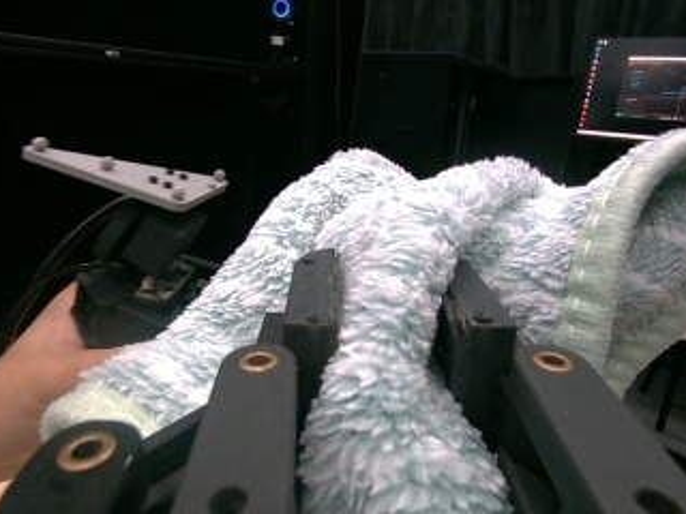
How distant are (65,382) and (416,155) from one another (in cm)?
164.7

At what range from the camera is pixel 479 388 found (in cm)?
7.6

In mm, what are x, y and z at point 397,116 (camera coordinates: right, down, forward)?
(203, -523, 1737)

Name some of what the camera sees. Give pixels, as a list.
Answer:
- towel (397, 354)

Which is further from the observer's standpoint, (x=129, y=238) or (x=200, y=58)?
(x=200, y=58)

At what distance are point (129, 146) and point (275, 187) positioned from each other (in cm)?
57.6

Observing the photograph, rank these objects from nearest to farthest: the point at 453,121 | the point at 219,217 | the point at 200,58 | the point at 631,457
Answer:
1. the point at 631,457
2. the point at 200,58
3. the point at 219,217
4. the point at 453,121

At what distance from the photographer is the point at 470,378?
0.247 ft

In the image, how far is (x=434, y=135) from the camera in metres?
1.71

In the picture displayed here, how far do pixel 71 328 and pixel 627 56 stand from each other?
1.96 meters

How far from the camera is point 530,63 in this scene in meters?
2.06

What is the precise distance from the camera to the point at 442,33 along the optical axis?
2235mm

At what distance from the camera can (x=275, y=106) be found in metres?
1.65

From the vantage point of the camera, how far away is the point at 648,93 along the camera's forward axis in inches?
64.06

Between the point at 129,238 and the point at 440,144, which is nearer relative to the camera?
the point at 129,238

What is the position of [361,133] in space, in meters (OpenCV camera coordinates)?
(0.070, -0.475, 1.795)

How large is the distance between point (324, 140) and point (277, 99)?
21.9 cm

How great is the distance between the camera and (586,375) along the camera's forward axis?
0.223ft
